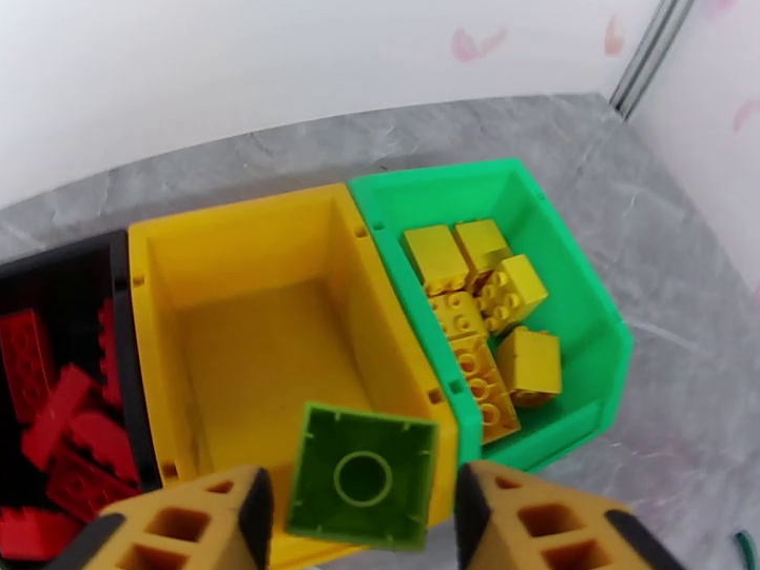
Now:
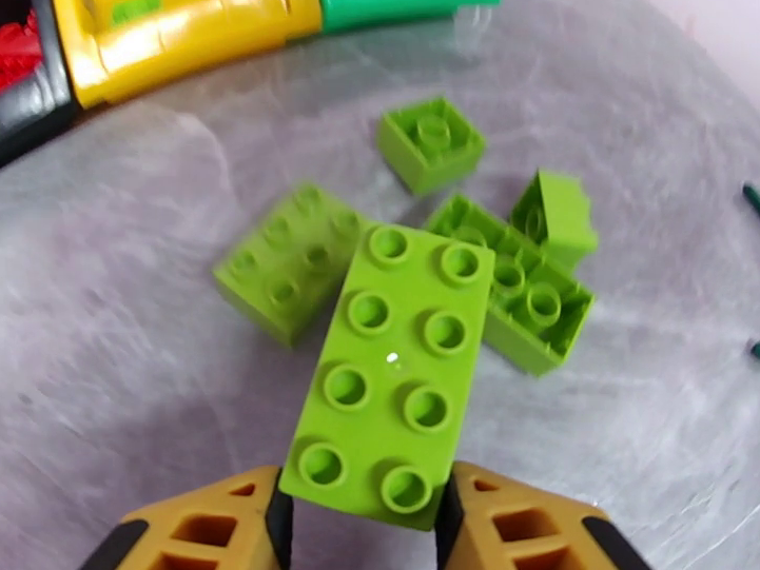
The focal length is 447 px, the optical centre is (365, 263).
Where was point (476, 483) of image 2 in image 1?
on the gripper
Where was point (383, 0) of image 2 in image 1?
hidden
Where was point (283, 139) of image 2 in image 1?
out of view
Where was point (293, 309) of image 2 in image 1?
out of view
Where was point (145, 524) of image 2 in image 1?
on the gripper
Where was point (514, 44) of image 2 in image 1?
[604, 447]
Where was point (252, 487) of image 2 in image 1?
on the gripper
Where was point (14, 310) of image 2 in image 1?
out of view
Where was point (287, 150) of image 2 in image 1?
out of view
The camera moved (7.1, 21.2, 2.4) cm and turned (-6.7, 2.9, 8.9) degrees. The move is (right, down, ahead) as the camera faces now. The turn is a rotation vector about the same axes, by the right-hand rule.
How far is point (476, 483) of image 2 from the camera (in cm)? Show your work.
Same point in image 1: it moves with the camera, so can't triangulate
Estimated depth ≈ 7.8 cm
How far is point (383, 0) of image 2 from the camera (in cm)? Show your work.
Same point in image 1: hidden, so can't triangulate
Estimated depth ≈ 19.4 cm
